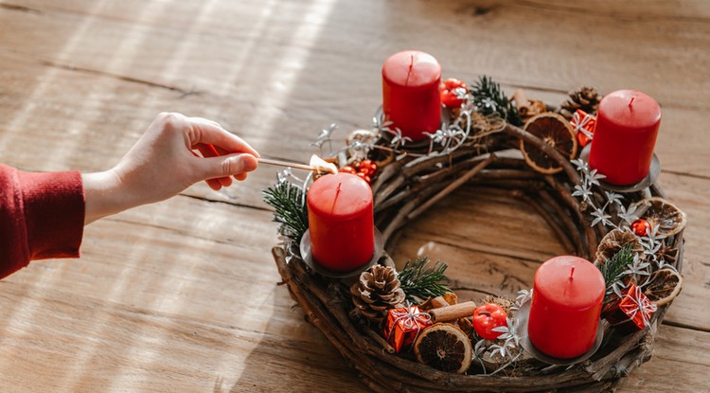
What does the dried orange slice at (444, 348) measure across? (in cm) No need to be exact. 5cm
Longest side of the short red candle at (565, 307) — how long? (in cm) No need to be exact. 8cm
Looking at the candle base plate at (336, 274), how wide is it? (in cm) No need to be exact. 7cm
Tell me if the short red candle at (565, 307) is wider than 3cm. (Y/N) Y
